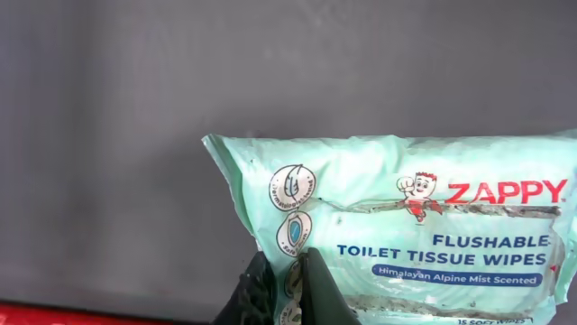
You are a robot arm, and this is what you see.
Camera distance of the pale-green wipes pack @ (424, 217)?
4.4 inches

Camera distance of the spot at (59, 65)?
4.8 inches

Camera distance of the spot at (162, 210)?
5.3 inches

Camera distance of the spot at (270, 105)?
5.1 inches

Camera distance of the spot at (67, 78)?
4.8 inches

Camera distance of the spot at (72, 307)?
5.6 inches

